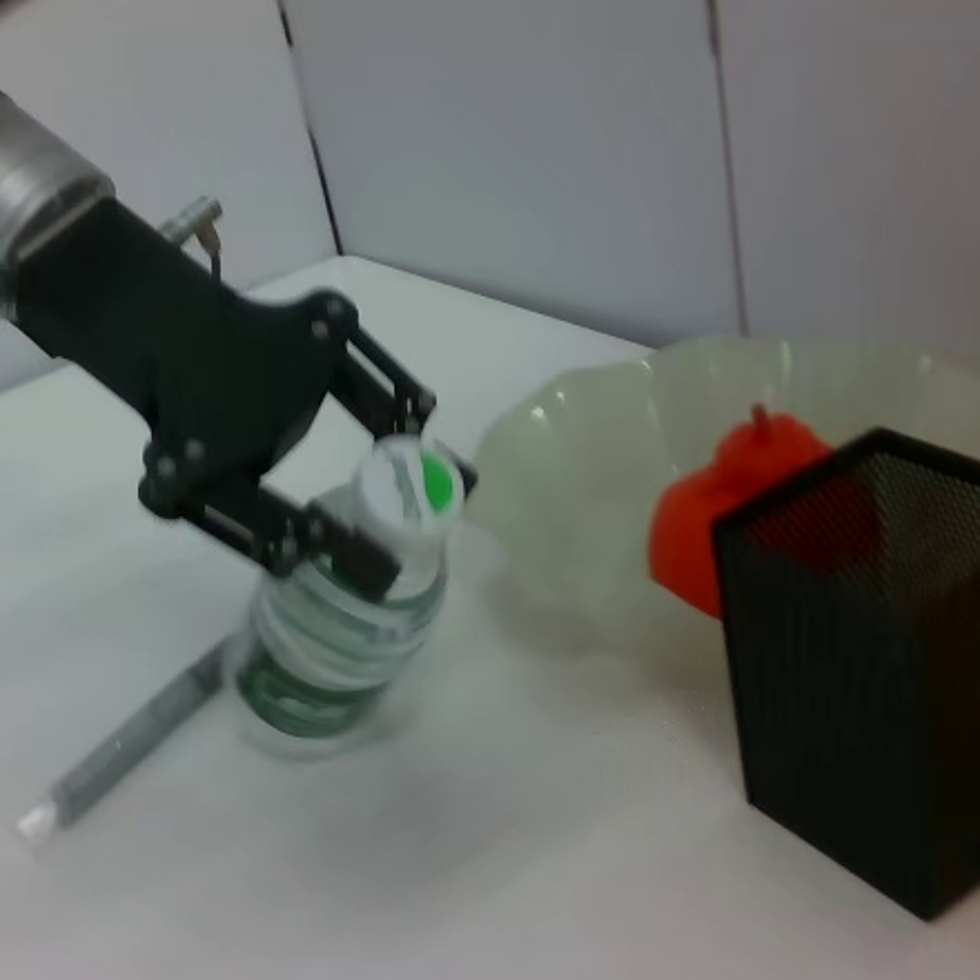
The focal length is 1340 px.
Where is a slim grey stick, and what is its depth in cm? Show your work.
Pixel: (188, 691)
Opposite edges: (25, 839), (221, 664)
Span in pixels = √((221 − 25)² + (839 − 664)²) = 263 px
True span ≈ 10.6 cm
Distance from the camera = focal length × true span / span in pixels = 1340 × 10.6 / 263 = 54.0 cm
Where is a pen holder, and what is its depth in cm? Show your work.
Pixel: (860, 680)
Opposite edges: (855, 442), (855, 874)
Span in pixels = 874 − 442 = 432 px
True span ≈ 13.0 cm
Distance from the camera = focal length × true span / span in pixels = 1340 × 13.0 / 432 = 40.3 cm
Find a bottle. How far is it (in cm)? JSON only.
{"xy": [317, 655], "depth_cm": 45.1}
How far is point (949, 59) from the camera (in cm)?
54.8
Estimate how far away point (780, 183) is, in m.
0.652
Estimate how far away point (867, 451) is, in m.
0.420
